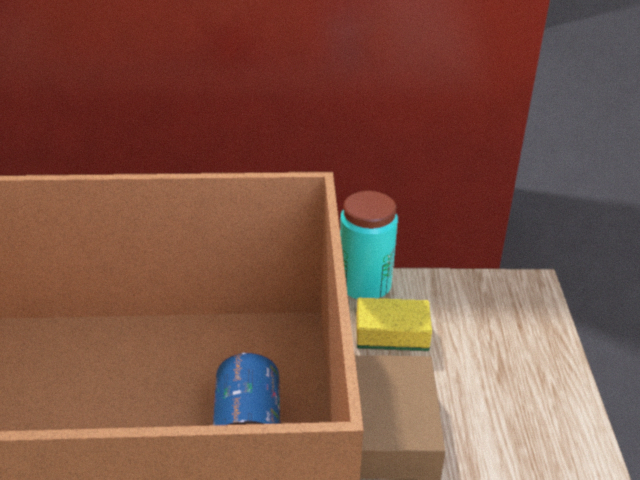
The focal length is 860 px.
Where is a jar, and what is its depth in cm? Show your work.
Position in the image: (368, 243)
Opposite edges: (362, 297), (371, 191)
Apparent size = √((371 − 362)² + (297 − 191)²) = 106 px
Actual size ≈ 14.5 cm
Depth = focal length × actual size / apparent size = 860 × 14.5 / 106 = 117.6 cm
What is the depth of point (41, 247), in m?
1.066
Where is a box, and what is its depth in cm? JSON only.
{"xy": [399, 418], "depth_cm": 94.8}
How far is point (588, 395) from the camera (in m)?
1.048
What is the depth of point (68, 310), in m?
1.130
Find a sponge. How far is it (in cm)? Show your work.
Position in the image: (393, 324)
Opposite edges: (393, 349), (395, 299)
Apparent size = √((395 − 393)² + (349 − 299)²) = 50 px
Actual size ≈ 6.7 cm
Depth = focal length × actual size / apparent size = 860 × 6.7 / 50 = 115.2 cm
